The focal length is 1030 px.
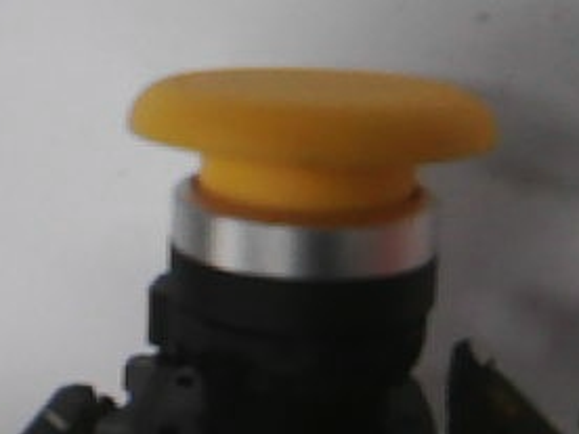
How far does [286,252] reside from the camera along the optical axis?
97 millimetres

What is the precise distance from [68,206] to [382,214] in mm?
74

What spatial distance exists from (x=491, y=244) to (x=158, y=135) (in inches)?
2.54

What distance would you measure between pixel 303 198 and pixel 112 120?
0.066 meters

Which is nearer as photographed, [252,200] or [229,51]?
[252,200]

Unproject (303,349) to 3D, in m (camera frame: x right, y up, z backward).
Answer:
(0.001, -0.012, -0.098)

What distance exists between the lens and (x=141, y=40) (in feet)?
0.503

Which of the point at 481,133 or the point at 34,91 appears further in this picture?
the point at 34,91

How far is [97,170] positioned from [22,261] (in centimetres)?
2.0

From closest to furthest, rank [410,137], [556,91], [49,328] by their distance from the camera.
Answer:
[410,137] < [556,91] < [49,328]

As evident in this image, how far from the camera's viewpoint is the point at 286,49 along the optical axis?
14.9cm

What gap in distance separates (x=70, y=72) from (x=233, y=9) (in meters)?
0.027

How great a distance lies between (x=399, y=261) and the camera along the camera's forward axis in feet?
0.327

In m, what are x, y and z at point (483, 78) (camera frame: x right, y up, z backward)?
(0.027, 0.019, -0.145)

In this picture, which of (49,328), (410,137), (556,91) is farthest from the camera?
(49,328)

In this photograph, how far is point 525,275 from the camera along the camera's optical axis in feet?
0.487

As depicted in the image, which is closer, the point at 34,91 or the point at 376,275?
the point at 376,275

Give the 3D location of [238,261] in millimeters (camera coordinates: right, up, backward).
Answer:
(-5, -4, -98)

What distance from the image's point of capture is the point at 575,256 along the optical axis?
14.7 cm

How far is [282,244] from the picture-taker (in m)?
0.097

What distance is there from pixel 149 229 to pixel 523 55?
61mm

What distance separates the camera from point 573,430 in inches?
5.94

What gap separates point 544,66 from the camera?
0.143 meters
